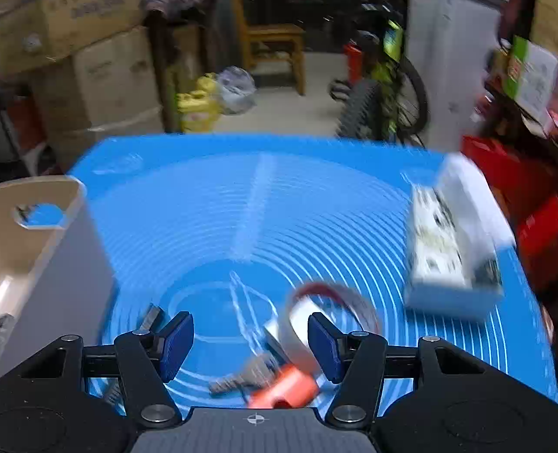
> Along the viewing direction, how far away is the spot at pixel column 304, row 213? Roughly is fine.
~39 centimeters
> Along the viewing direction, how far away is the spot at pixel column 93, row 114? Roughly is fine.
~84 centimeters
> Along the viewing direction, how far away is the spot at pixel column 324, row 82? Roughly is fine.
~221 centimeters
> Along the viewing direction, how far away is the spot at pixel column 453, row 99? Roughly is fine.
~121 centimeters
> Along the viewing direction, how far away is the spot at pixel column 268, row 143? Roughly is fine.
~52 centimeters
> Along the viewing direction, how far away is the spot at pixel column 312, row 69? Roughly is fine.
~246 centimeters
